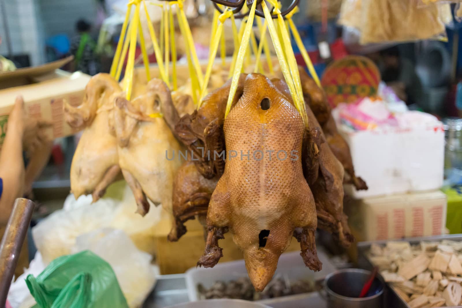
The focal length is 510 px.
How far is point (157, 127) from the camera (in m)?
1.210
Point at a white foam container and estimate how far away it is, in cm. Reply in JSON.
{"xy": [396, 159], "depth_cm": 163.5}
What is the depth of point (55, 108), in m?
1.472
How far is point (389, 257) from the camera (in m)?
1.495
